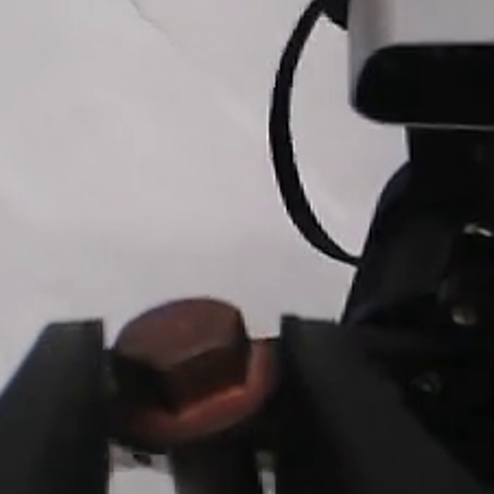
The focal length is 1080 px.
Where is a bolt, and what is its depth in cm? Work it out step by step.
Position in the image: (182, 353)
Edge pixels: (117, 379), (245, 328)
Apparent size = √((245 − 117)² + (379 − 328)²) = 138 px
Real size ≈ 1.4 cm
Depth = focal length × real size / apparent size = 1080 × 1.4 / 138 = 11.0 cm
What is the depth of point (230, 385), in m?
0.110
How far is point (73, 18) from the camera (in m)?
0.749
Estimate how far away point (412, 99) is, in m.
0.193
